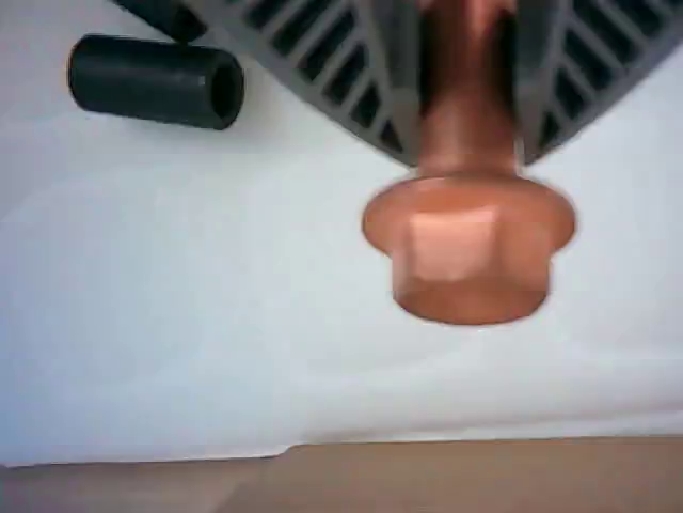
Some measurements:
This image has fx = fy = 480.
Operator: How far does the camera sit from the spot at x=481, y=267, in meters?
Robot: Around 0.071 m
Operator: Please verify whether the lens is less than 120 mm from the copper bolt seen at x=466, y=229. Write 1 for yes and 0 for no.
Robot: 1
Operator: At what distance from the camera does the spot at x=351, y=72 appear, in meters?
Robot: Around 0.073 m
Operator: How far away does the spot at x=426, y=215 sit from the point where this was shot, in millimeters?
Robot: Around 77 mm
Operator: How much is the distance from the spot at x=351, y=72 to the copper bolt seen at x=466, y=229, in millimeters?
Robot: Around 29 mm
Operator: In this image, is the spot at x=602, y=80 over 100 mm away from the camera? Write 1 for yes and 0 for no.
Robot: 0
